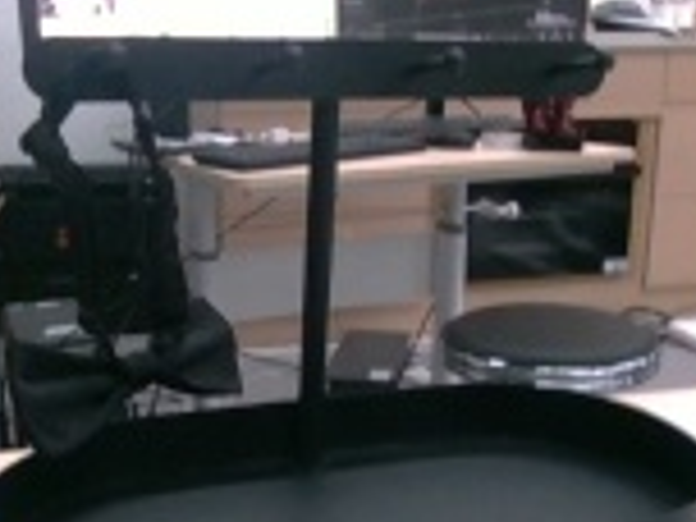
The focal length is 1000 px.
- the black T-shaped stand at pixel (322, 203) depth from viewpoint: 0.43 meters
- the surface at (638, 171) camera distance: 3.00 meters
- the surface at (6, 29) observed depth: 2.97 meters
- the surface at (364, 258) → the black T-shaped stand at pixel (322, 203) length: 1.54 meters
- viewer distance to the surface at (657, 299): 3.08 meters
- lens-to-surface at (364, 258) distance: 1.97 meters
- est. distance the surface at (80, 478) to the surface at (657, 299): 2.86 meters
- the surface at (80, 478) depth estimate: 0.42 meters
